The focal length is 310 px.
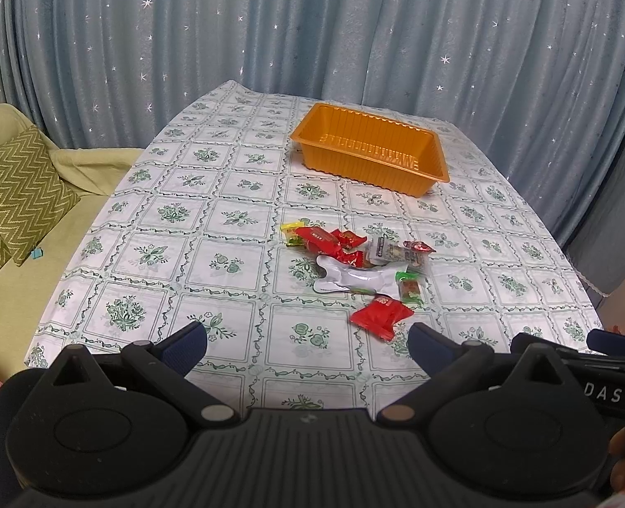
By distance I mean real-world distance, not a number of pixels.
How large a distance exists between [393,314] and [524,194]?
1.35 metres

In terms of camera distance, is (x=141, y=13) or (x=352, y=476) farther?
(x=141, y=13)

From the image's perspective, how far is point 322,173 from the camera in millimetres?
539

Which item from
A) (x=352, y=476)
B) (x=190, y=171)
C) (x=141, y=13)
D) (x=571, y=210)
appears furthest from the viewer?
(x=571, y=210)

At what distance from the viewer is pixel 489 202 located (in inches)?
21.97

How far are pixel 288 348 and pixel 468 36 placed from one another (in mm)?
1020

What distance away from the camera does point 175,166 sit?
19.77 inches

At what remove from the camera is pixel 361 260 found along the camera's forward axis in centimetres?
36.7

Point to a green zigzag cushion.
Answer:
(22, 195)

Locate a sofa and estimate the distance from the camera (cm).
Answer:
(80,183), 90.7 cm

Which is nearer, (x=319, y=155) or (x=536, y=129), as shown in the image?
(x=319, y=155)

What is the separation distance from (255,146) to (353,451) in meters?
0.59

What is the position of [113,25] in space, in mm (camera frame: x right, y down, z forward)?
(-674, -774, 661)

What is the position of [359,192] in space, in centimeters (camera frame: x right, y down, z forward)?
(8.0, -10.4, 51.2)

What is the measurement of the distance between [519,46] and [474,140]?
0.45 m

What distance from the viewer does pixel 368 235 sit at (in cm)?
43.4

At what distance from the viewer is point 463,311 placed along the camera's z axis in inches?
13.83

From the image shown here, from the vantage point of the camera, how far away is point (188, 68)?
0.82 m

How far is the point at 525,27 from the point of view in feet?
2.18
